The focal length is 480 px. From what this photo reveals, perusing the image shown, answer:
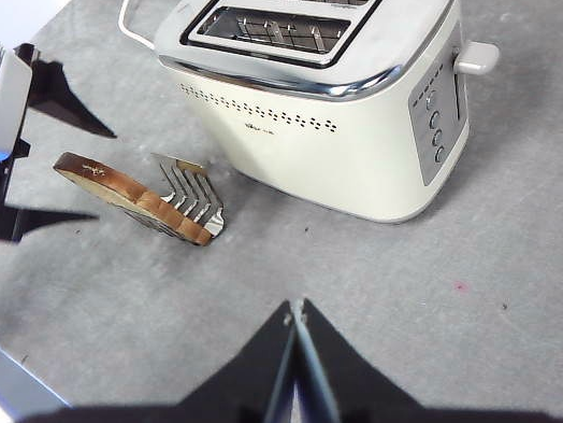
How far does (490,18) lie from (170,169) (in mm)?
418

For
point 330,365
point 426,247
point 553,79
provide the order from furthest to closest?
point 553,79 > point 426,247 > point 330,365

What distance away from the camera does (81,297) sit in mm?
545

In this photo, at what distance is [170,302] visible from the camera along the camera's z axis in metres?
0.499

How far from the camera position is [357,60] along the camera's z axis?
323mm

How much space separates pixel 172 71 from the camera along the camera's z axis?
1.387 feet

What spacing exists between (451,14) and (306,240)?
23.8cm

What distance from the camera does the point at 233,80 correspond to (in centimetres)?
37.6

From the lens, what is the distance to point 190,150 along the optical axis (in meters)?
0.619

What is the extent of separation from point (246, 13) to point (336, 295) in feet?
0.838

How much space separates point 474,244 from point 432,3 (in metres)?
0.202

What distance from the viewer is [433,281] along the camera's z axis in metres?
0.412

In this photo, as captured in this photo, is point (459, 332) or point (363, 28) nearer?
point (363, 28)

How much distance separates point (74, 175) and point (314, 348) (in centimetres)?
38.4

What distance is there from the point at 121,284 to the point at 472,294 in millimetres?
359

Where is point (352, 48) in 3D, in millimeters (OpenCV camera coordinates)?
(49, -110, 331)

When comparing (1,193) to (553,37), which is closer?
(1,193)

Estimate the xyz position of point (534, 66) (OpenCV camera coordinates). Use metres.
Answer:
(0.263, -0.151, 0.501)

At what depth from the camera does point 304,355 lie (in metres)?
0.103

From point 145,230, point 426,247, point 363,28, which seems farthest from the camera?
point 145,230

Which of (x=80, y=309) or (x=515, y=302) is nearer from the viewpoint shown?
(x=515, y=302)

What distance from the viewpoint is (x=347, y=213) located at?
468 millimetres

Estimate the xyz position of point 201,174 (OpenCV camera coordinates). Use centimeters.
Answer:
(-8.9, -4.1, 54.3)
